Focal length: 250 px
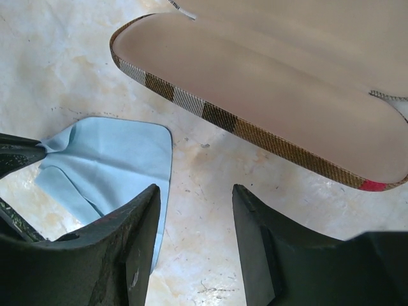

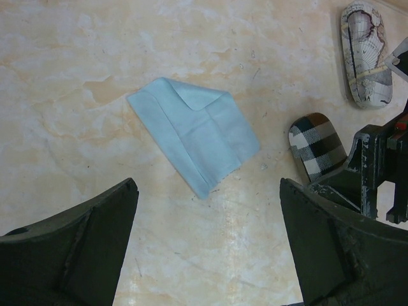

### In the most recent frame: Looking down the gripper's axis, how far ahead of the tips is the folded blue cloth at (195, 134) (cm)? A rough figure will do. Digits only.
12

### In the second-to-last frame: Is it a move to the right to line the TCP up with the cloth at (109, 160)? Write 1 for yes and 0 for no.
0

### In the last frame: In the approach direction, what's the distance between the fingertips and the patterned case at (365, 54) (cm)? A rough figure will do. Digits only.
24

